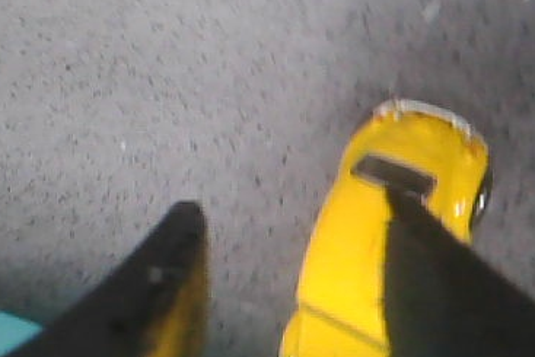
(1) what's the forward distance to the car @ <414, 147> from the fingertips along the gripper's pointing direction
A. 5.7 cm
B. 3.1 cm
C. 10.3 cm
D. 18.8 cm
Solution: C
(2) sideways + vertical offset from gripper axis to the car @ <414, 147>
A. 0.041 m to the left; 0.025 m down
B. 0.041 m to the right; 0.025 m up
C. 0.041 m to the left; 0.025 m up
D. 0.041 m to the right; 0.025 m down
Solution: D
